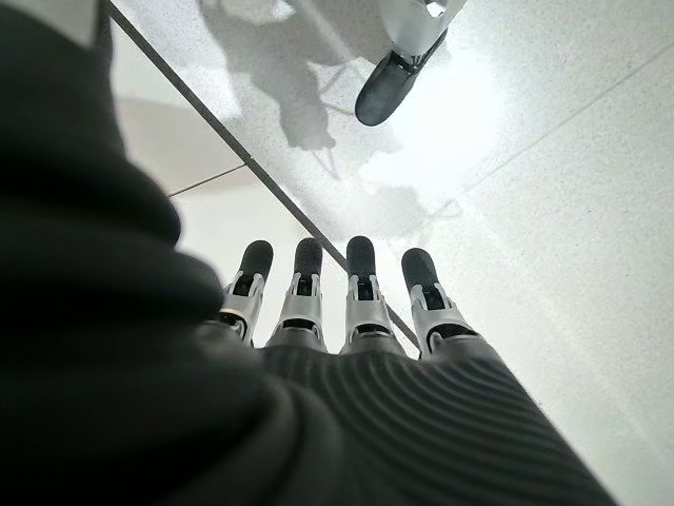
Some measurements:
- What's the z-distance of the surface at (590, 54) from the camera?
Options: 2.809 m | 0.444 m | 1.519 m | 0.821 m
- 0.444 m
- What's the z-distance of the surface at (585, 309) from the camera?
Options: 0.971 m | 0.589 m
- 0.589 m
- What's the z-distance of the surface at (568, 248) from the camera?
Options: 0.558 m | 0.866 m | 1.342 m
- 0.558 m
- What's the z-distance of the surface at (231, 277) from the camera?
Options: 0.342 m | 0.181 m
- 0.342 m
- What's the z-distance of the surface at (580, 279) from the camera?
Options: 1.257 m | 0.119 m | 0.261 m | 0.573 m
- 0.573 m
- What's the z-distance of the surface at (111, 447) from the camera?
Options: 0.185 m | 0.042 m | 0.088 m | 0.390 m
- 0.042 m
